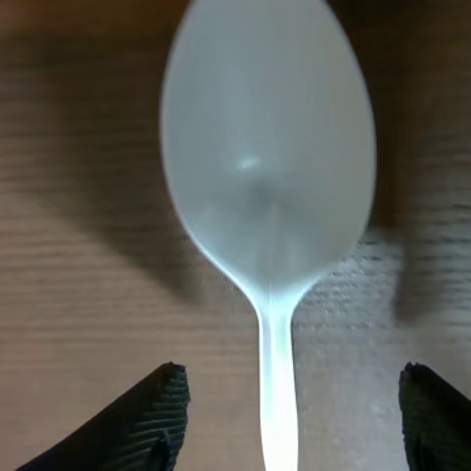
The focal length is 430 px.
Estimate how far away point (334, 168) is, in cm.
7.9
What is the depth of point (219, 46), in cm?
6.9
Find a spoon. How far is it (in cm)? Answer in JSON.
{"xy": [268, 136], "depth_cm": 7.6}
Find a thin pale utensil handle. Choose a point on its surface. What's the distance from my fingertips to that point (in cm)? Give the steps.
Where the fingertips would meet: at (284, 386), depth: about 9.5 cm
Thin pale utensil handle: at (278, 393), depth: about 12.6 cm
Forward = object depth - fingertip depth = 12.6 - 9.5 = 3.1 cm
Right of the fingertips: about -0.2 cm
Down from the fingertips: about 1.3 cm
Straight-line distance = sqrt(forward^2 + right^2 + down^2) = sqrt(3.1^2 + (-0.2)^2 + 1.3^2) = 3.4 cm
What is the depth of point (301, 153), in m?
0.078
